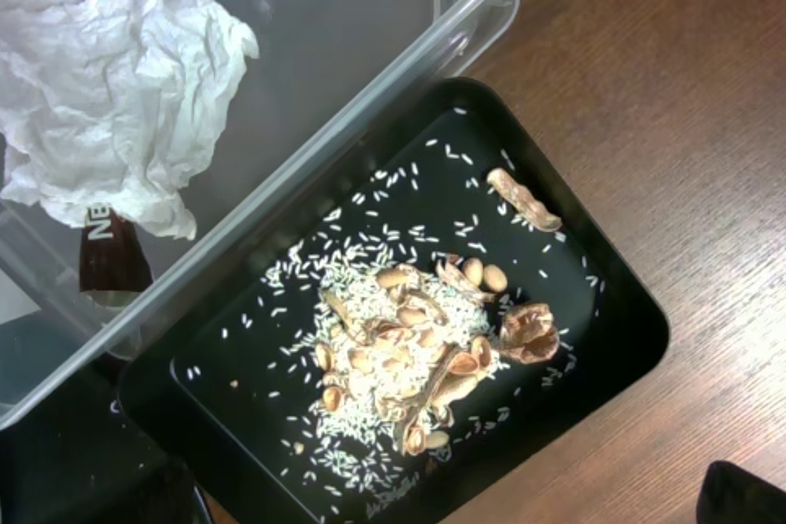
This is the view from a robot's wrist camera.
**Would you say the end effector should go up or down, in its camera view, to point directly at the tissue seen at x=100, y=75?**
up

**How far sideways must you move the gripper to be aligned with the tissue?**
left by 157mm

**After going 80mm forward, am I still short of the tissue? (Y/N)**
Y

